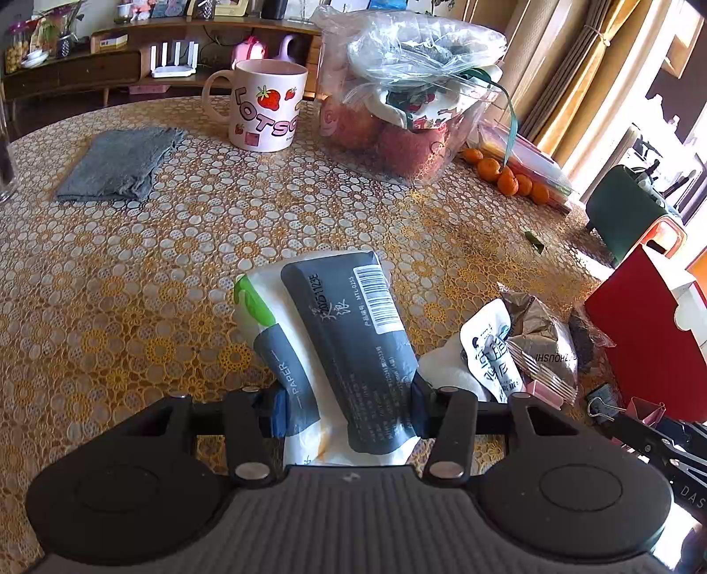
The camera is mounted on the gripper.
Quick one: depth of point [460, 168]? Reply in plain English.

Along the camera's viewing axis, point [460, 168] is 45.9 cm out.

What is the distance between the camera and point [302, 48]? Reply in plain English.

In camera coordinates, point [302, 48] has a depth of 122.2 cm.

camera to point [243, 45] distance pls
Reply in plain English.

The depth of point [243, 45] is 116.8 cm.

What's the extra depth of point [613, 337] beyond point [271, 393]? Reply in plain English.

The front-to-back separation from point [271, 393] back to point [613, 337] is 17.9 cm.

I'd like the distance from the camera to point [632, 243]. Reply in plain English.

Point [632, 243] lies at roughly 38.3 cm from the camera.

